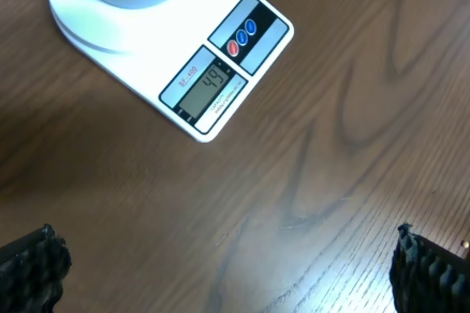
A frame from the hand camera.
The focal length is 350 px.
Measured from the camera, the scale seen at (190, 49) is 32 cm away.
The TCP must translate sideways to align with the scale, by 4 cm left.
